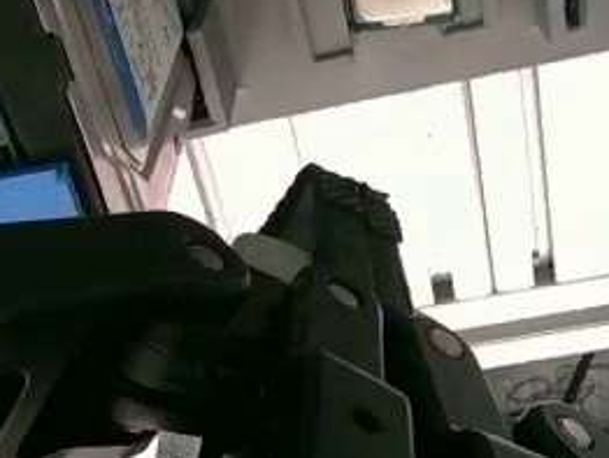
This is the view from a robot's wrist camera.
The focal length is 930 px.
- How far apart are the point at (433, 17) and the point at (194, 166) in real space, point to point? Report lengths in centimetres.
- roughly 10.4 cm
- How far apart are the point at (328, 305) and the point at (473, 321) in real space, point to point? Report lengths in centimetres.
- roughly 27.0 cm
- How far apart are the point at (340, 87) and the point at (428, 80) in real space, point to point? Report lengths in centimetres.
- roughly 3.0 cm
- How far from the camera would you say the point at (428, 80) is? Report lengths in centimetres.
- Somewhere near 32.0 cm.
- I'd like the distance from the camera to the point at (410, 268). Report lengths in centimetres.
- It's 36.8 cm away.
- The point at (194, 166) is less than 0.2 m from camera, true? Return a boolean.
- false
